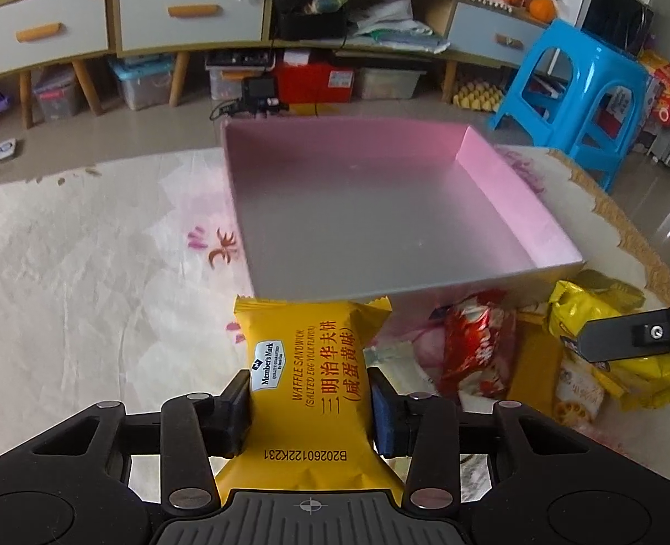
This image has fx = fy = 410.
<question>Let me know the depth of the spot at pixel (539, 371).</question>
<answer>247 mm.</answer>
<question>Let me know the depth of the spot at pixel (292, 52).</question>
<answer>1013 mm.</answer>
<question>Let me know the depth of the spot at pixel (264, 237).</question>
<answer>298 mm.</answer>
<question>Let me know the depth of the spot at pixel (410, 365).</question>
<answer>236 mm.</answer>
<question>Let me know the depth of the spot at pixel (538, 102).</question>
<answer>1259 mm.</answer>
